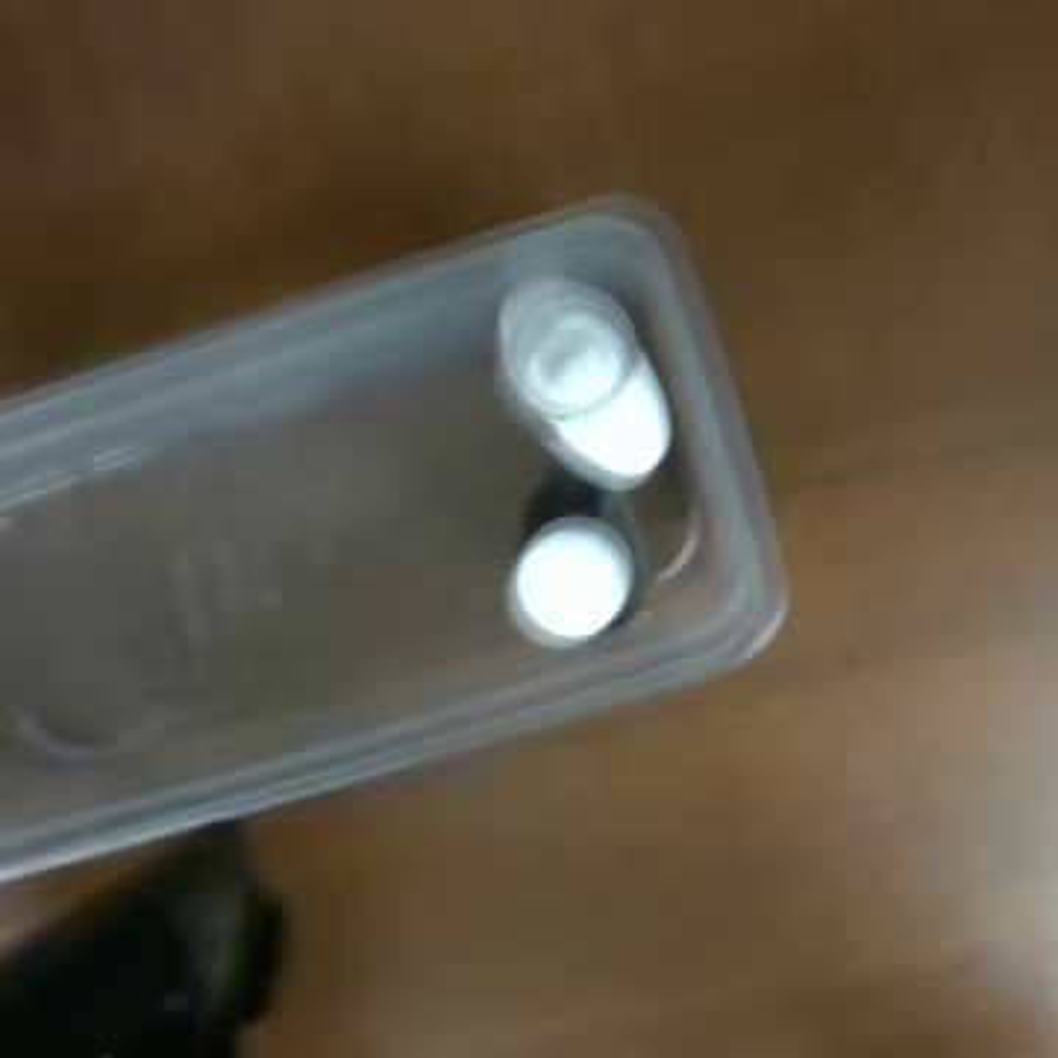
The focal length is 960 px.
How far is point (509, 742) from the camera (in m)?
0.377
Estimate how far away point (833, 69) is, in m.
0.348
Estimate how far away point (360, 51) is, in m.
0.353
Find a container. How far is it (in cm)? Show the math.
Location: (113, 615)
Opposite edges: (156, 351), (290, 799)
Size in pixels = sqrt((290 - 156)^2 + (799 - 351)^2) = 468 px
Real size ≈ 18.3 cm
Distance from the camera = focal length * real size / size in pixels = 960 * 18.3 / 468 = 37.5 cm
